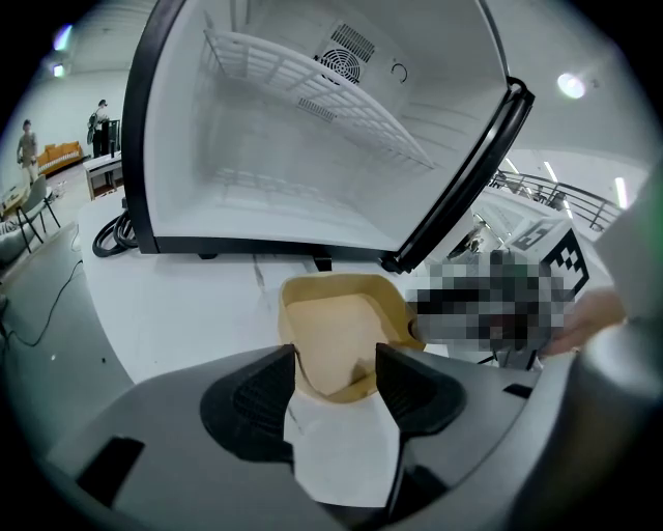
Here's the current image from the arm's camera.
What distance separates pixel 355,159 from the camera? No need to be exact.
approx. 0.33 m
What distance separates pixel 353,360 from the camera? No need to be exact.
approx. 0.13 m
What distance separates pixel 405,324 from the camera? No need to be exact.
approx. 0.16 m
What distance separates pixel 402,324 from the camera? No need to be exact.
approx. 0.16 m
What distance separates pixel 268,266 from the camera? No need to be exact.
approx. 0.20 m
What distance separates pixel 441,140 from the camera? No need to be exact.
approx. 0.21 m
